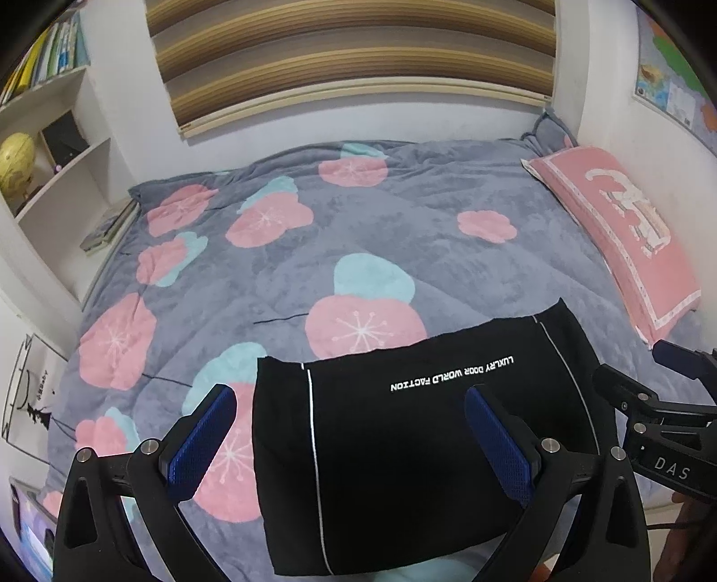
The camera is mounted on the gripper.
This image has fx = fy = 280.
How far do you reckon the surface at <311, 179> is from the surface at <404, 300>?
About 0.51 m.
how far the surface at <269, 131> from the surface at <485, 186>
About 0.73 m.
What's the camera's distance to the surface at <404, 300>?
About 0.51 m.
